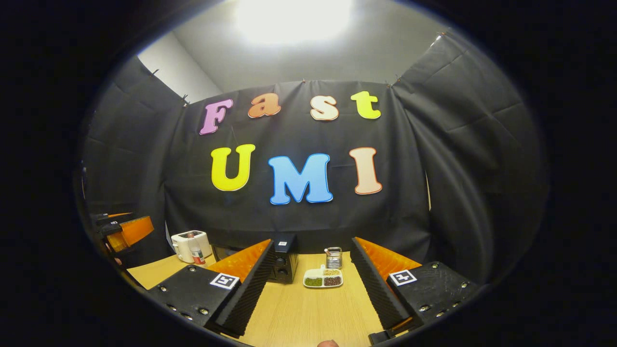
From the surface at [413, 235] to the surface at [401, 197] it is 0.292 metres.
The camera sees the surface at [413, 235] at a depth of 0.734 metres.
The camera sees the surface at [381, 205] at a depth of 0.808 metres.
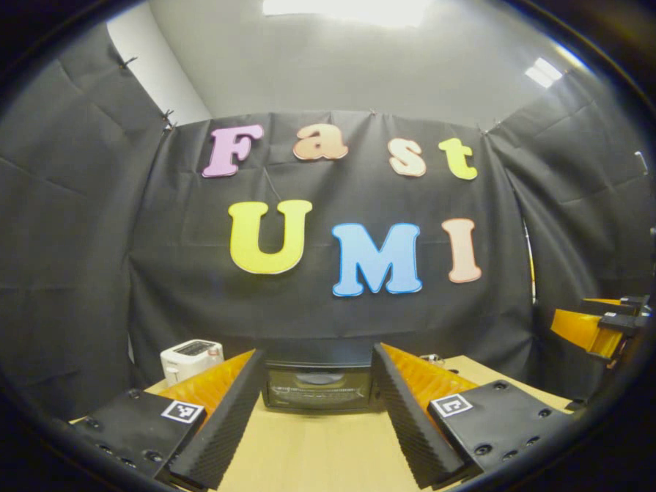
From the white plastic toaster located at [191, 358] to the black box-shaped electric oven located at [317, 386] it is 0.371 metres.
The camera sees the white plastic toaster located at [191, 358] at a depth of 0.524 metres.
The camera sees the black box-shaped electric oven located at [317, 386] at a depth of 0.501 metres.
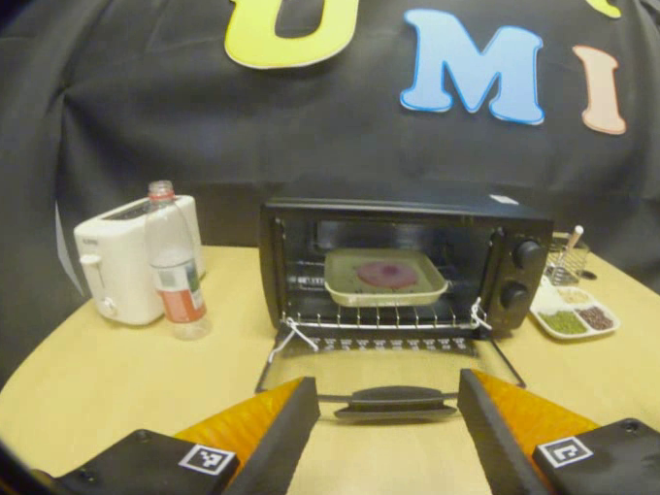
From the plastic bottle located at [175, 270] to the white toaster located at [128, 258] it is 0.094 metres.
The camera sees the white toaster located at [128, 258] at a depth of 0.383 metres.
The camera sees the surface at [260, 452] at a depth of 0.078 metres.
